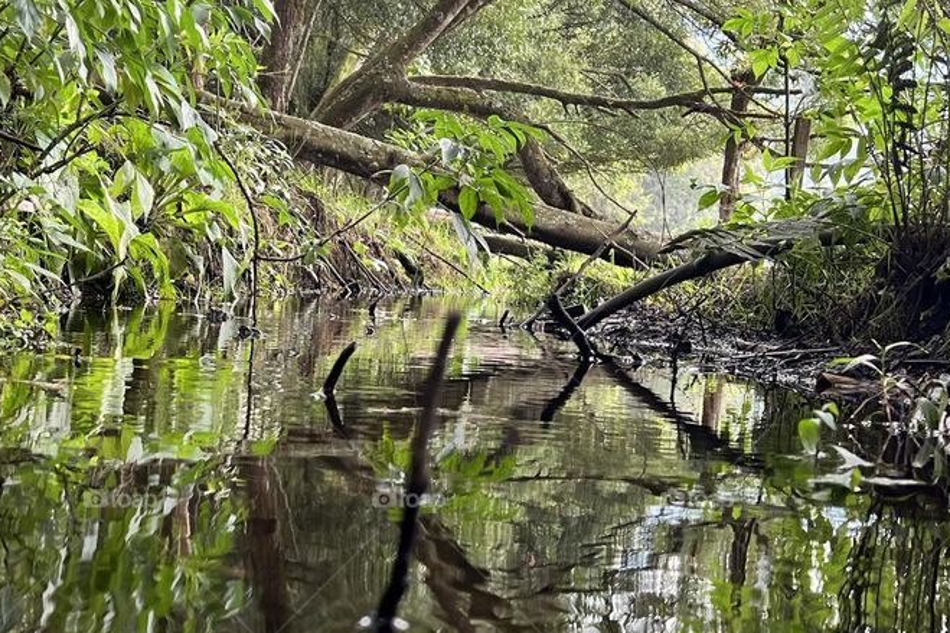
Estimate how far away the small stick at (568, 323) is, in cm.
405.3
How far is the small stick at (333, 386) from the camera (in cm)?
232.9
